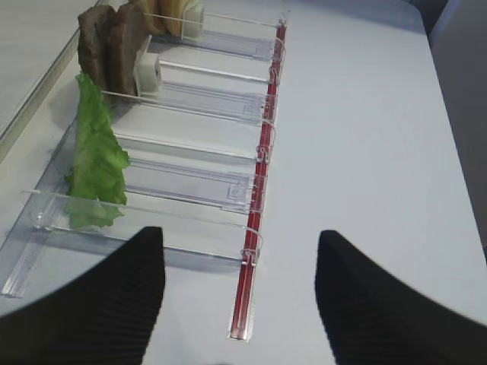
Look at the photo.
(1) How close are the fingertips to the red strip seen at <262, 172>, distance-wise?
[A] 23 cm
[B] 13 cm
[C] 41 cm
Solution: A
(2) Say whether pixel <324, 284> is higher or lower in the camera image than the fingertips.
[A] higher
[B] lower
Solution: B
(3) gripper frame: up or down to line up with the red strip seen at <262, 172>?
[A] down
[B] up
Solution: A
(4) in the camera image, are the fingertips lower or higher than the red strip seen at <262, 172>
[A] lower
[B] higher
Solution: A
